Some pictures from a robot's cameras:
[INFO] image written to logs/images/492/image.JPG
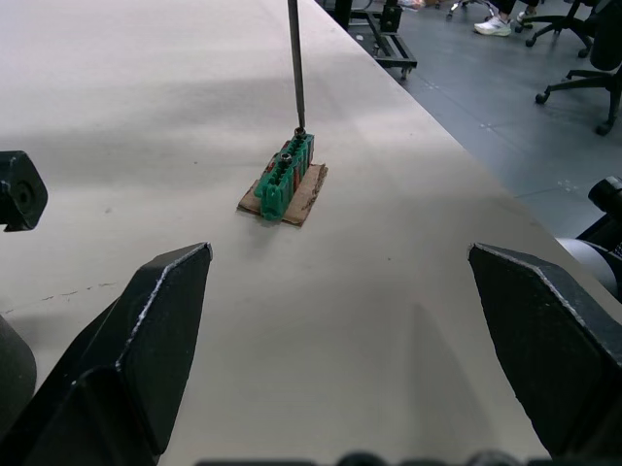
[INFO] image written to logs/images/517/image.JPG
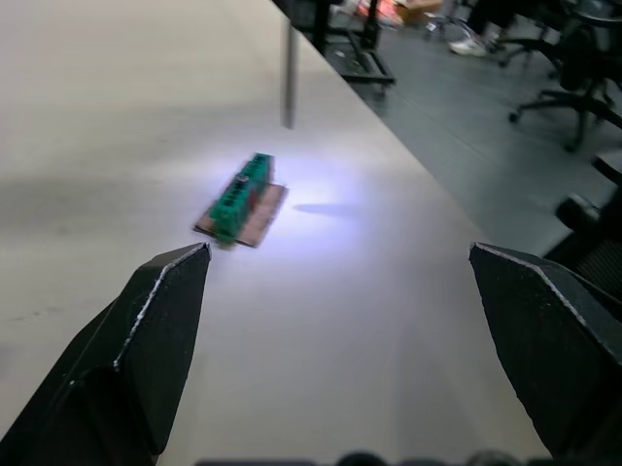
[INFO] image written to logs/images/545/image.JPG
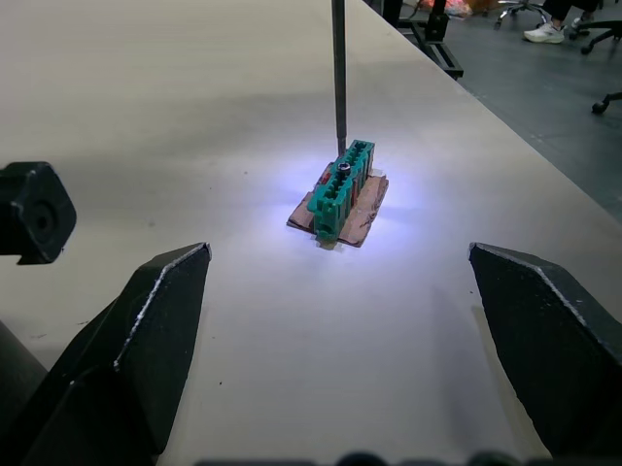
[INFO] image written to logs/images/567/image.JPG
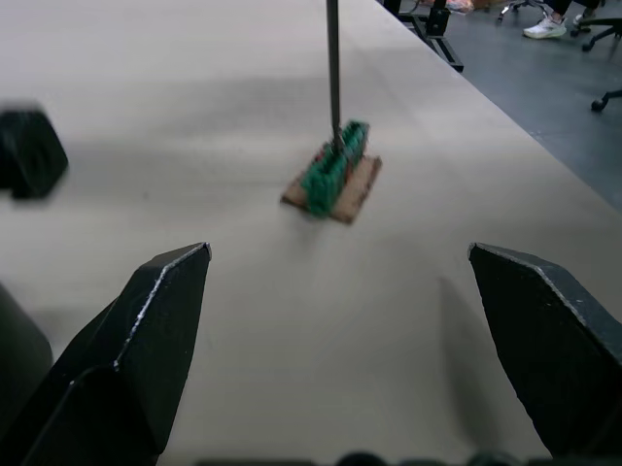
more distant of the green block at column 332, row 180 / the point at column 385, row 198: The point at column 385, row 198.
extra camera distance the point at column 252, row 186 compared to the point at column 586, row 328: 10 centimeters.
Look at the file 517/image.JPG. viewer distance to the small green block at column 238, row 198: 15 centimeters.
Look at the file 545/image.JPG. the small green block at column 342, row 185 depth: 14 centimeters.
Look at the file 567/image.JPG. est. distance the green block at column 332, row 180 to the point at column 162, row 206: 7 centimeters.
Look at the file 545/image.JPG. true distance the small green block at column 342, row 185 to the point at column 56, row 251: 9 centimeters.
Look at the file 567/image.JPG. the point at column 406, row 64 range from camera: 26 centimeters.
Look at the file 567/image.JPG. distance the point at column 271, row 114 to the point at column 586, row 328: 17 centimeters.
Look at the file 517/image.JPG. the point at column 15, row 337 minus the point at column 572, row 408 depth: 6 centimeters.
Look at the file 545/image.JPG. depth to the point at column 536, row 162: 18 centimeters.
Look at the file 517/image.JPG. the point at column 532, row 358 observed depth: 7 centimeters.
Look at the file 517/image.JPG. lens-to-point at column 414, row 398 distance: 12 centimeters.
